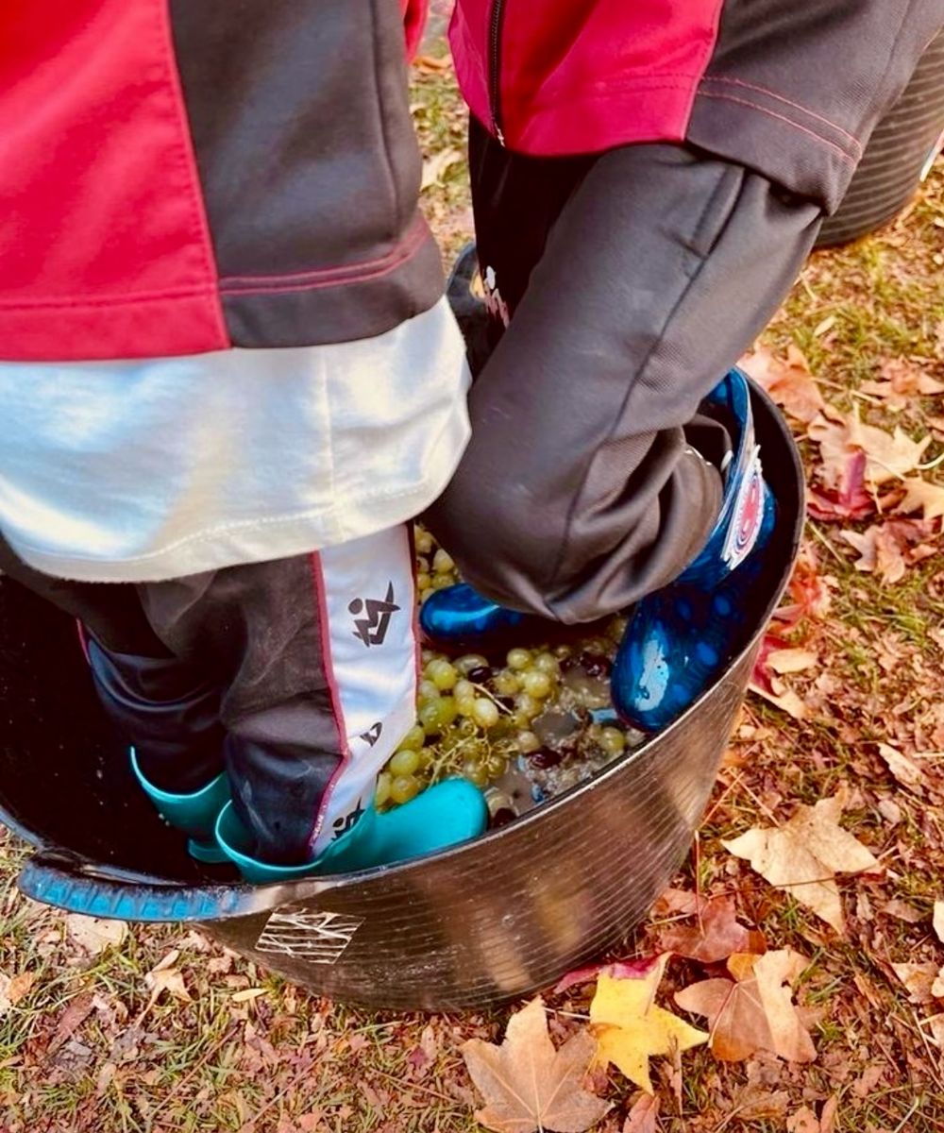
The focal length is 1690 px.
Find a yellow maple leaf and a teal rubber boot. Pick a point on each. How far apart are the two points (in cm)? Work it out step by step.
Yellow maple leaf: at (637, 1024), depth: about 106.8 cm
Teal rubber boot: at (371, 834), depth: about 106.7 cm
Offset in the image plane: about 20.7 cm
Depth offset = 106.8 - 106.7 = 0.1 cm
Straight-line distance = sqrt(offset in the image plane^2 + depth offset^2) = sqrt(20.7^2 + 0.1^2) = 20.7 cm
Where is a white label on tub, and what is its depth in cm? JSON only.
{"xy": [309, 936], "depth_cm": 89.1}
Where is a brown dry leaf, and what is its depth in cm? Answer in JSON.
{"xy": [807, 855], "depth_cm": 114.5}
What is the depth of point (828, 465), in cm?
135.4
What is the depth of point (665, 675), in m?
1.13
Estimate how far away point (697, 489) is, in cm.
96.5
